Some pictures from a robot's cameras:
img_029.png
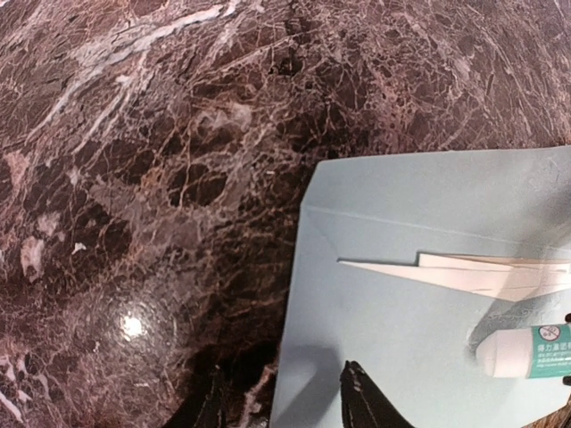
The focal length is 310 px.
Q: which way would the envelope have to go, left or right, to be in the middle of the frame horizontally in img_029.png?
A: Left.
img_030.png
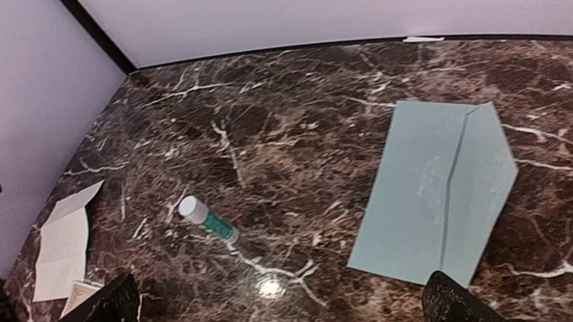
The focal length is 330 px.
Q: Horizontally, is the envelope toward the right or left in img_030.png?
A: Right.
